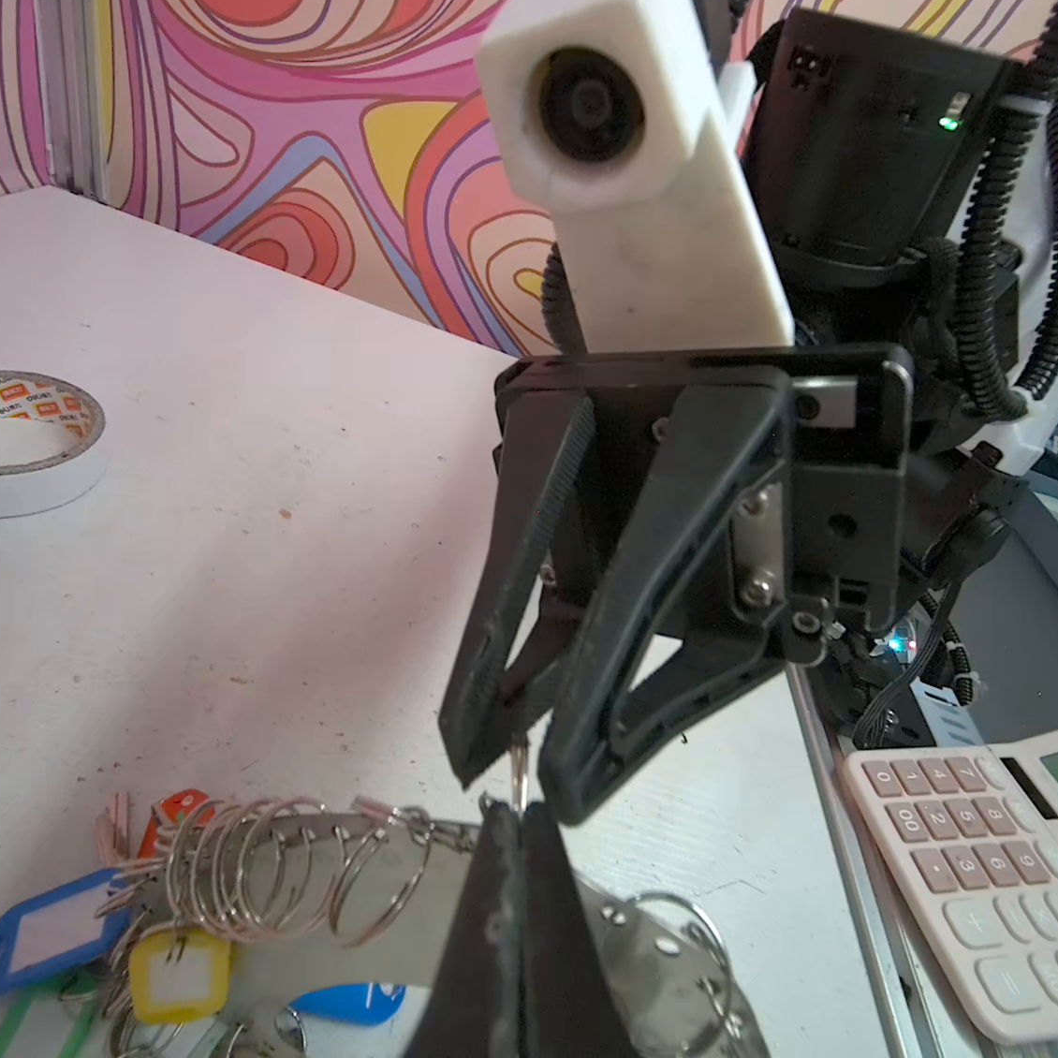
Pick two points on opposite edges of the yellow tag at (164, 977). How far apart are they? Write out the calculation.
Physical span ≈ 2.4 cm
Edges: (128, 977), (229, 977)
Span in the image = 229 - 128 = 101 px
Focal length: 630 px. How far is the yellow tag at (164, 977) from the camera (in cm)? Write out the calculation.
Distance = focal length · physical span / span in the image = 630 · 2.4 / 101 = 15.0 cm
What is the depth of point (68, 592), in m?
0.287
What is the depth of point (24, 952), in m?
0.180
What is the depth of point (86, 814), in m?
0.224
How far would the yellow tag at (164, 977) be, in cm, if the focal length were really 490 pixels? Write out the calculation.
Distance = focal length · physical span / span in the image = 490 · 2.4 / 101 = 11.6 cm
